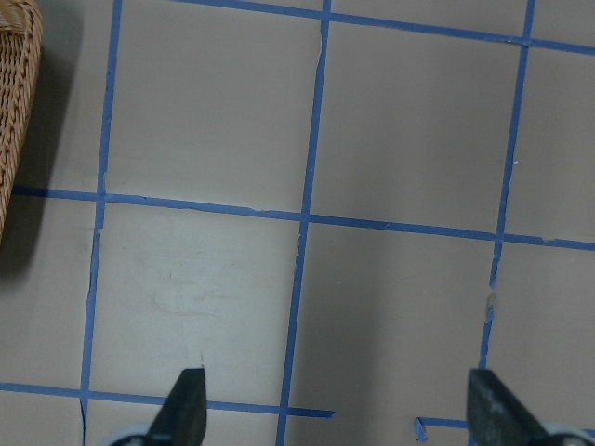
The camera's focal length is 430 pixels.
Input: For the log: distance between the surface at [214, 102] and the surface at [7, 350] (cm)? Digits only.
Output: 38.4
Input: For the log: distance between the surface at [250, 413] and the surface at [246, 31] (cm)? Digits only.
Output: 45.9
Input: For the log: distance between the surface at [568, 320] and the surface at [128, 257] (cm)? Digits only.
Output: 54.8
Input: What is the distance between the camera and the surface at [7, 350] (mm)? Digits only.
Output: 512
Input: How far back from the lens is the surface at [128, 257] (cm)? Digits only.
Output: 51.2
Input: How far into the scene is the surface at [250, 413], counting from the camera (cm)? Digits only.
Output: 52.9
